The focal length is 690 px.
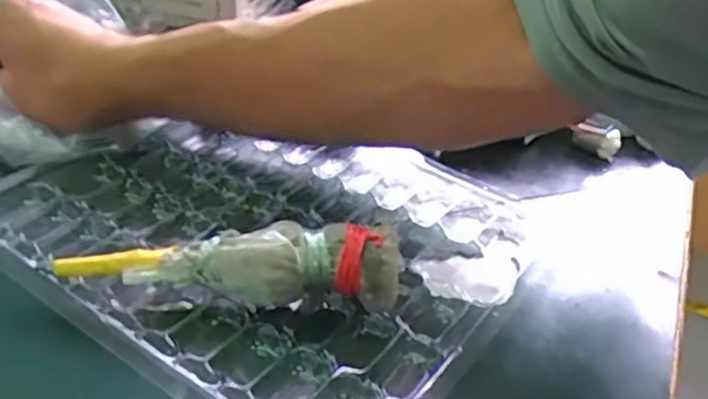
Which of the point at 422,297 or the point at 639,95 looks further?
the point at 422,297

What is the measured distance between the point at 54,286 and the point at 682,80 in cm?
27.6

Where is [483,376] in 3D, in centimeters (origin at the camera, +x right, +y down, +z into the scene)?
(5.3, 7.2, 28.4)

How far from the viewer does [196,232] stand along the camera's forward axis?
1.165ft

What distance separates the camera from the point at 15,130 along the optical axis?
1.251ft

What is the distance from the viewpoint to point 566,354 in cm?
30.4

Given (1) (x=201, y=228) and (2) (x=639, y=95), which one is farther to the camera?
(1) (x=201, y=228)

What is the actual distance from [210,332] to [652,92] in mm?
209

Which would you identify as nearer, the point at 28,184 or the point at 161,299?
the point at 161,299

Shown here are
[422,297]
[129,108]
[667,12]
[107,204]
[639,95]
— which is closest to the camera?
[667,12]

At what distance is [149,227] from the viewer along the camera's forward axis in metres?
0.35

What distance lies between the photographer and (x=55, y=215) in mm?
350

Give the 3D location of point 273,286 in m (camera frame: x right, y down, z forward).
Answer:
(-0.033, 0.036, 0.289)

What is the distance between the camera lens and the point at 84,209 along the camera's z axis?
352 mm

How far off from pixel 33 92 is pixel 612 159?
1.173 feet

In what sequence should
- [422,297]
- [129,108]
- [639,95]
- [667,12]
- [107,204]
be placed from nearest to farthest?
[667,12] → [639,95] → [422,297] → [107,204] → [129,108]

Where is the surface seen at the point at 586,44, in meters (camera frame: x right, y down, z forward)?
(0.095, -0.063, 0.282)

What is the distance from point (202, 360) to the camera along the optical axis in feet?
0.91

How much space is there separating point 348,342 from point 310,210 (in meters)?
0.09

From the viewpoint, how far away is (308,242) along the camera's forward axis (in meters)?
0.30

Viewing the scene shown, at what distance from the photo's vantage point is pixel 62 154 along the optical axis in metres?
0.39

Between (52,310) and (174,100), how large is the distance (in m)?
0.15

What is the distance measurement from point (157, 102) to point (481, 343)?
0.23 m
